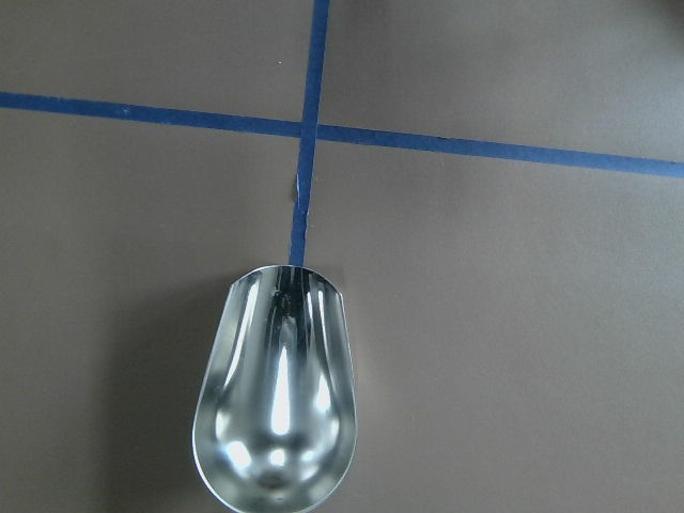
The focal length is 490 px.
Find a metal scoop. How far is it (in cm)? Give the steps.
Pixel: (274, 430)
Edges: (201, 389), (353, 389)
Size in pixels = 353 - 201 = 152 px
Actual size ≈ 9.3 cm
Distance from the camera = focal length · actual size / size in pixels = 490 · 9.3 / 152 = 30.0 cm
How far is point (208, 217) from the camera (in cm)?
32.5
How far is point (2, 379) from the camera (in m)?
0.325
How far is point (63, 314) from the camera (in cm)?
32.4
